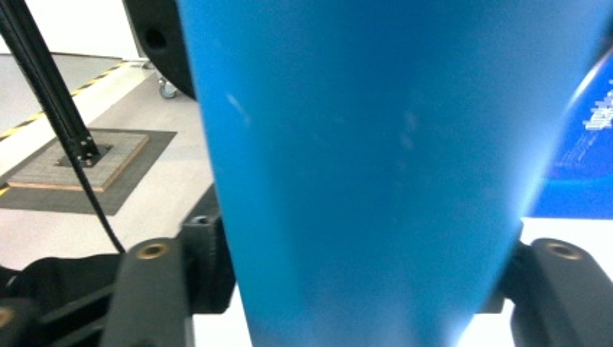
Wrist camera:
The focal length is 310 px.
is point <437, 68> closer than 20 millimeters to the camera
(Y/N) N
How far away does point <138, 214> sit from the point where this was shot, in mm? around 1145 millimeters
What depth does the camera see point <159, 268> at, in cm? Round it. around 6 centimeters
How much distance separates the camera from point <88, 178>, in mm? around 1289 millimeters
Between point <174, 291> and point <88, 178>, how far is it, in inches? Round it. around 59 inches
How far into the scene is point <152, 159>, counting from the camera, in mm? around 1424 millimeters
